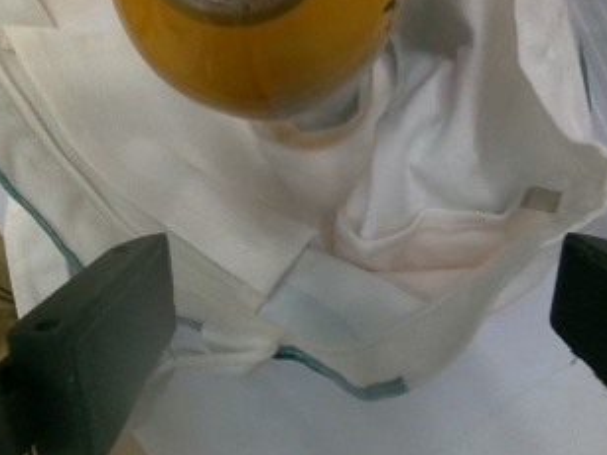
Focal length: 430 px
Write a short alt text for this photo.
A rounded amber object sits above a rumpled white cloth item with green trim, between dark gripper fingers.

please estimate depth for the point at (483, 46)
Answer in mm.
Approximately 130mm.

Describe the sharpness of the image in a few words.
Slightly soft and grainy

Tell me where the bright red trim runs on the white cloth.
The trim on the white cloth is green, not red, and it runs along the cloth's edge.

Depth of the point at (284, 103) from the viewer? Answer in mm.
Approximately 87mm.

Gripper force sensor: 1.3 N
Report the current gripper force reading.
The gripper force reading is 1.3 N.

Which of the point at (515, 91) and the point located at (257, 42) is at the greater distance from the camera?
The point at (515, 91).

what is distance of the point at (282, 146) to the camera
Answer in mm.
Approximately 207mm.

